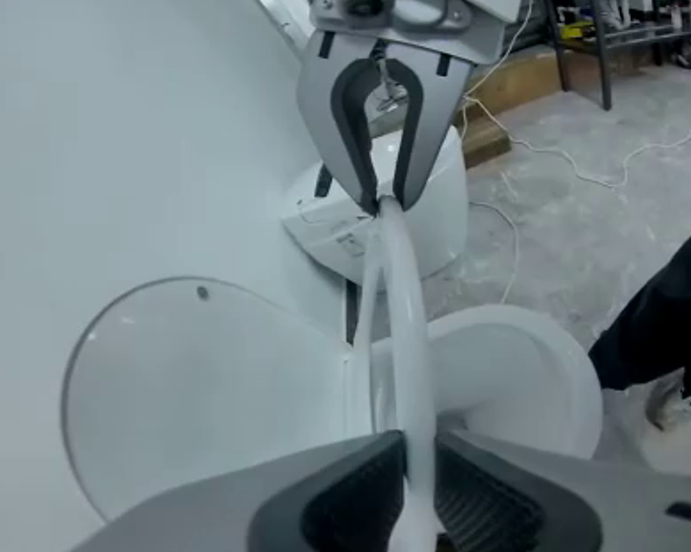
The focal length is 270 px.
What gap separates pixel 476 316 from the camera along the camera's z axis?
0.43 meters

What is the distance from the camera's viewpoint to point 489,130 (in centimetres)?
121.8

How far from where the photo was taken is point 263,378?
1.182ft

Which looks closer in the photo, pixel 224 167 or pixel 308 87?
pixel 308 87

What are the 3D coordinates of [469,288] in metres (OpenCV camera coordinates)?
(0.447, 0.040, 0.900)

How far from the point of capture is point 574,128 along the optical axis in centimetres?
98.8

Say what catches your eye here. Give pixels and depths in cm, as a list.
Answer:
- bowl (535, 386): 36.7 cm

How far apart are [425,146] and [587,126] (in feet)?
5.18

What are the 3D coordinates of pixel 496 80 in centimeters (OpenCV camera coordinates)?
(84.8, -125.6, 131.2)

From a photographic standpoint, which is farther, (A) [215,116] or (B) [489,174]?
(B) [489,174]

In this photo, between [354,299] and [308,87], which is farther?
[354,299]

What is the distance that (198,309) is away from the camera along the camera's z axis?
1.111ft

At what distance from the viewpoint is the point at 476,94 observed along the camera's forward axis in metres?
1.39

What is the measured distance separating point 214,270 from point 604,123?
1801 mm

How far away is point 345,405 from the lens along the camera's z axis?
1.469 feet

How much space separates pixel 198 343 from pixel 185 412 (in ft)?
0.27

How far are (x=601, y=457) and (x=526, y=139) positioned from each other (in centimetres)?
147.4

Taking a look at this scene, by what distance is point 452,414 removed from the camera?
531 mm
